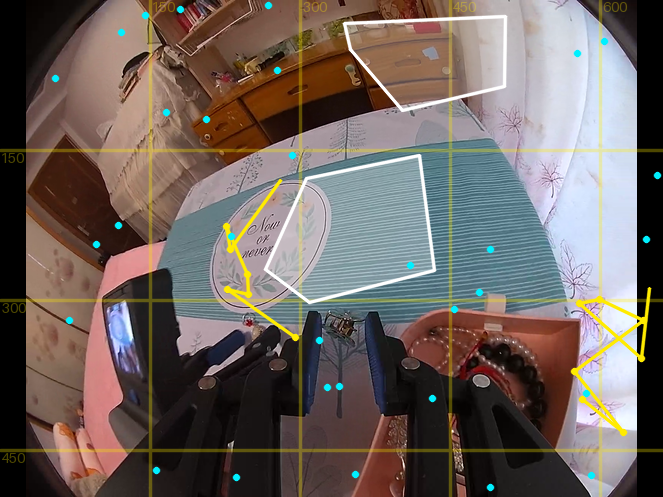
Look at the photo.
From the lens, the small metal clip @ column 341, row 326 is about 0.202 metres away.
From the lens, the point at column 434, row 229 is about 0.219 metres away.
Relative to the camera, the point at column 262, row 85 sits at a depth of 0.688 metres.
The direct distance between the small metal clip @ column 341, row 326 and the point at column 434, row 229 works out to 0.130 metres.
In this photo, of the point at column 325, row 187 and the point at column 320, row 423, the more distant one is the point at column 325, row 187.
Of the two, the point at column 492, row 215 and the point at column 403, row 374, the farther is the point at column 492, row 215.
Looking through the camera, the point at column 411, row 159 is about 0.273 metres away.
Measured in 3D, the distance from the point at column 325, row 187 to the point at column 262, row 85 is 0.764 metres.
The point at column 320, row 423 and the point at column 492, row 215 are 0.259 metres apart.
